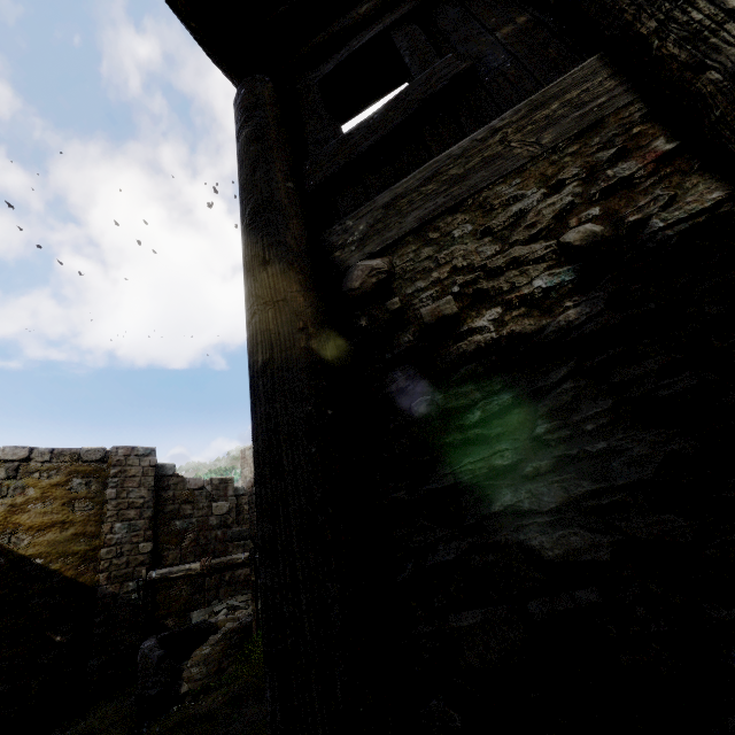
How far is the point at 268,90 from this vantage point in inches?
130

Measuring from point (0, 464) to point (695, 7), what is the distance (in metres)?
15.0

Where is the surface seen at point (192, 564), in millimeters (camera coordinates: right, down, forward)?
(-3585, 4032, 7523)

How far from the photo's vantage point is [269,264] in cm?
236

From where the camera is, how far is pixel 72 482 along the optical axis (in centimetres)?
1105

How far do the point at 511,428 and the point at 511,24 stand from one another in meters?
2.76

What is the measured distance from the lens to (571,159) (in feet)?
6.40

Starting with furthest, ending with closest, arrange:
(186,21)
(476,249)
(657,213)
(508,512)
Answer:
(186,21) → (476,249) → (657,213) → (508,512)

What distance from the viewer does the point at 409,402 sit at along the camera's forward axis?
196 cm

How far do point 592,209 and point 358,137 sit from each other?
171cm

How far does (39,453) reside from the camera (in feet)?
35.4

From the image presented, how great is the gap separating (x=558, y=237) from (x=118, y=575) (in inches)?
541

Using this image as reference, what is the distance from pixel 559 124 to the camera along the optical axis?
203 cm

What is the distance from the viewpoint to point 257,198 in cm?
266

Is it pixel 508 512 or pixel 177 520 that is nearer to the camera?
pixel 508 512

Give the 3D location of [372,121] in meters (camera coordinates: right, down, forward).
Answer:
(0.04, -1.79, 2.67)

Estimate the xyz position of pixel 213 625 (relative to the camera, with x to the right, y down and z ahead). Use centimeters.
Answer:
(-328, 548, 780)

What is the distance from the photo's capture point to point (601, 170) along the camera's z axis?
6.10 ft

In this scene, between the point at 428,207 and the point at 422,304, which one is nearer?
the point at 422,304

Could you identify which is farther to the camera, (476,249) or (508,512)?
(476,249)

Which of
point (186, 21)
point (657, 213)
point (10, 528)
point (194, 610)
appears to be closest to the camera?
point (657, 213)

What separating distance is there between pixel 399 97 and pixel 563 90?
1095 mm

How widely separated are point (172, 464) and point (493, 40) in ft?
47.3
